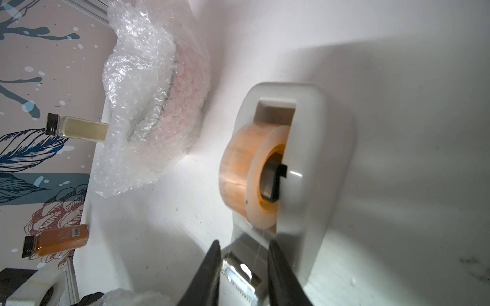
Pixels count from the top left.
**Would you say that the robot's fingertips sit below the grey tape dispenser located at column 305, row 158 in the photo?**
yep

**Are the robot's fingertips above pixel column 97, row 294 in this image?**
yep

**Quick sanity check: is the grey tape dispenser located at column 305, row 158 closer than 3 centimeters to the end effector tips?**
nope

